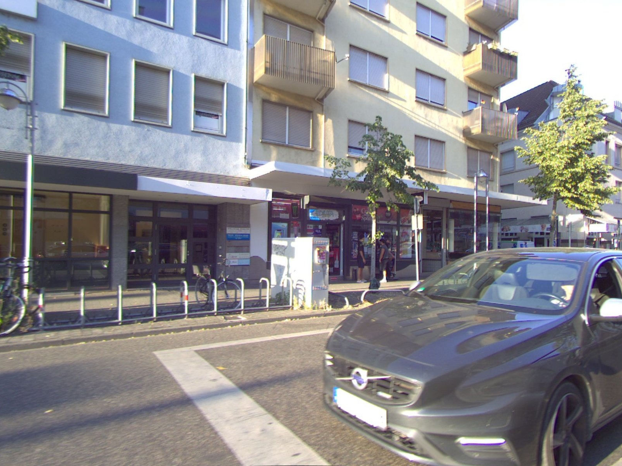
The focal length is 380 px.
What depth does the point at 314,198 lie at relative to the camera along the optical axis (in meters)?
14.6

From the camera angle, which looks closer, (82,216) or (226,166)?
(226,166)

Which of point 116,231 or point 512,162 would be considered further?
point 512,162

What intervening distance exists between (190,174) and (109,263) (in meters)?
3.58

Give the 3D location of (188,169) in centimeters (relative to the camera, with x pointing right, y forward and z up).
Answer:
(-396, 1225, 197)

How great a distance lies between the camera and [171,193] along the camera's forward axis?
11.2 meters

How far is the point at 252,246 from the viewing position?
44.5 ft

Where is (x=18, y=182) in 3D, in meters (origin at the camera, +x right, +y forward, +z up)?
(-7.17, 9.19, 1.19)

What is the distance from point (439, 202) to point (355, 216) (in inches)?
201

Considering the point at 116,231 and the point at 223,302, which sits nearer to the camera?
the point at 223,302

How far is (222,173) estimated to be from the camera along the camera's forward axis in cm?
1287

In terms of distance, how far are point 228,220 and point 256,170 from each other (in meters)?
1.91

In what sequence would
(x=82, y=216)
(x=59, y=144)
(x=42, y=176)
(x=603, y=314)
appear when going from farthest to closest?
(x=82, y=216) > (x=59, y=144) > (x=42, y=176) > (x=603, y=314)

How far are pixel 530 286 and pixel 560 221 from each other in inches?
613

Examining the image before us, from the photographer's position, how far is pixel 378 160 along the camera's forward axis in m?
10.4

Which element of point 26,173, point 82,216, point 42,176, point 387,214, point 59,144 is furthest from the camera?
point 387,214

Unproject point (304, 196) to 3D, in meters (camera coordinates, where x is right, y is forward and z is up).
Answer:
(-0.25, 14.59, 1.33)

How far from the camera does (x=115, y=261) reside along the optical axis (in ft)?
36.5

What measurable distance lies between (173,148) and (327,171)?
506cm

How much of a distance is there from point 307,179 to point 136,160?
5841 mm

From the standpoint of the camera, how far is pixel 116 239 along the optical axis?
11.1 meters

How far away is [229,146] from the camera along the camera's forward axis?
13165mm

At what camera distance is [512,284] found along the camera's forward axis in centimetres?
427
